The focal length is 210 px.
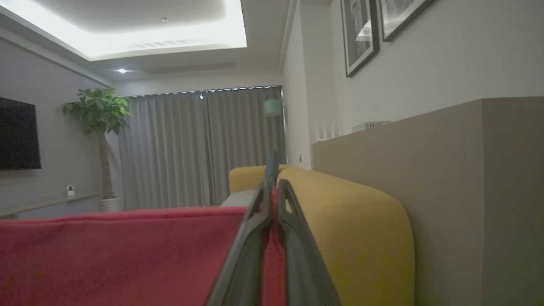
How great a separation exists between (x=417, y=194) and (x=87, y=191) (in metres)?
3.888

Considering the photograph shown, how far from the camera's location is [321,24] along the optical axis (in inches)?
72.77

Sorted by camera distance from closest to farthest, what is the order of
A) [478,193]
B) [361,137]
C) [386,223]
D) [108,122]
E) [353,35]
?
[478,193], [386,223], [361,137], [353,35], [108,122]

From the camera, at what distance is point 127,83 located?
3.715 meters

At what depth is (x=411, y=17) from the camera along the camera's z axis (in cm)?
85.3

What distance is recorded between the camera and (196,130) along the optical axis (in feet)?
12.456

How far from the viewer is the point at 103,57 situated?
9.562ft

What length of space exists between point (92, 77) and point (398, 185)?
440.6cm

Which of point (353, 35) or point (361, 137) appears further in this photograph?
point (353, 35)

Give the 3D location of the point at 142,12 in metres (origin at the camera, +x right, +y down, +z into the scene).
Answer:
(-1.487, -1.811, 2.321)

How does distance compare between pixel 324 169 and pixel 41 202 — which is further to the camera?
pixel 41 202

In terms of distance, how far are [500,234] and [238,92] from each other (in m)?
3.898

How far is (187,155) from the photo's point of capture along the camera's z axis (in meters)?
3.812

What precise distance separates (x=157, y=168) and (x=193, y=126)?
1003 mm

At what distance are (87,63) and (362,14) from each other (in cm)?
384.3

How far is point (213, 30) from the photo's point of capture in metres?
2.785

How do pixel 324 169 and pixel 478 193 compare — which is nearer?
pixel 478 193

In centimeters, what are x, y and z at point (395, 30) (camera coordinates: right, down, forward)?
(58.0, -65.8, 95.9)

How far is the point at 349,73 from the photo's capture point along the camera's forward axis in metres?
1.501

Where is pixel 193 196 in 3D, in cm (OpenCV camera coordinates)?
(-144.2, 47.7, 383.8)

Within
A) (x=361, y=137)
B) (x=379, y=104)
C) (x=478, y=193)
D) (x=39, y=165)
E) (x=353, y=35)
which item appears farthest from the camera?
(x=39, y=165)

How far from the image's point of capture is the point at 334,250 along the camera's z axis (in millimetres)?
577

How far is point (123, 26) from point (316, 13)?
7.908 feet
